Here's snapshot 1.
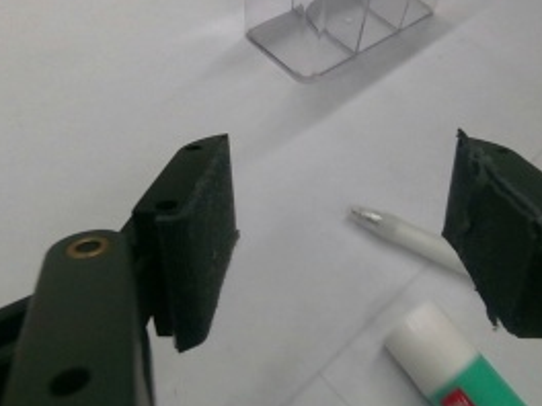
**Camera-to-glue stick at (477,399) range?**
5.5 inches

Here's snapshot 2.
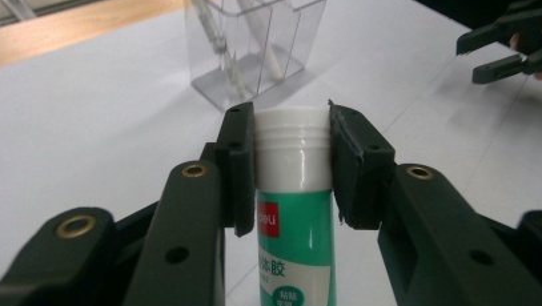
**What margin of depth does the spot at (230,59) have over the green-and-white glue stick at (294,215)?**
5.3 inches

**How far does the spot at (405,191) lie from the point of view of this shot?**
2.8 inches

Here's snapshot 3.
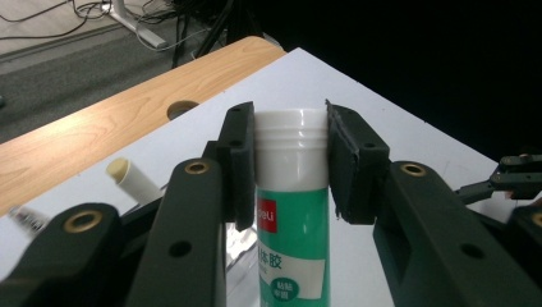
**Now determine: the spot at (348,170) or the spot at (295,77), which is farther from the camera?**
the spot at (295,77)

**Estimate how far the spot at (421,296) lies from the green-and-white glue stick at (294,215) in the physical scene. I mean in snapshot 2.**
1.7 inches

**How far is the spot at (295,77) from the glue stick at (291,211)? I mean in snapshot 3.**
14.5 inches

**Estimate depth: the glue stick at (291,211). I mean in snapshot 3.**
3.8 inches

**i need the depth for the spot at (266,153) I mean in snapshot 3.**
3.9 inches

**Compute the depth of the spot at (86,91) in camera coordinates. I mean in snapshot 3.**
45.8 inches

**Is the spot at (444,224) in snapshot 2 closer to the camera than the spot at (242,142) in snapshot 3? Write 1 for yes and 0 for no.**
1

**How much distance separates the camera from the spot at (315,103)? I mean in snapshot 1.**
9.7 inches

